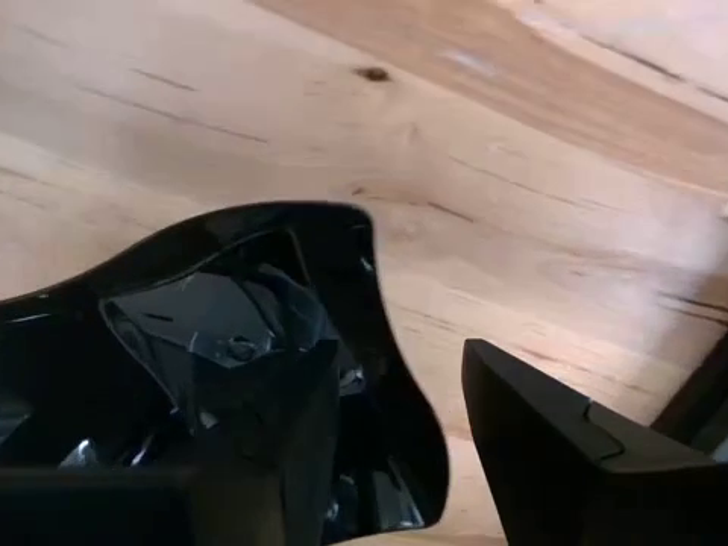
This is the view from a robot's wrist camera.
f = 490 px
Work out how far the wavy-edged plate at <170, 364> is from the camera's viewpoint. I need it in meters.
0.116 m.
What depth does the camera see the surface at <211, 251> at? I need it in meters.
0.110 m.
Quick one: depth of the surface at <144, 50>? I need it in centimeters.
9.8 cm.
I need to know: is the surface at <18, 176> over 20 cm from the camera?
No.
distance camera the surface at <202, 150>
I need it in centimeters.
10.8 cm.
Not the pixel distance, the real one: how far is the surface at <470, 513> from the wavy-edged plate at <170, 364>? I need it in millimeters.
118 mm.
